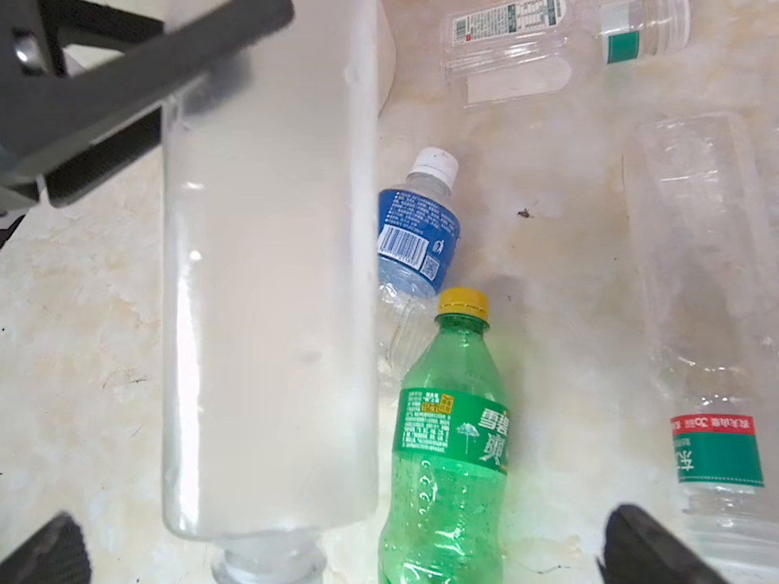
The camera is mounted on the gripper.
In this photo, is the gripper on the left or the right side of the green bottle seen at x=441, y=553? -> left
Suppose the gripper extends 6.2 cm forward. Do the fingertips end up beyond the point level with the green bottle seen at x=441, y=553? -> No.
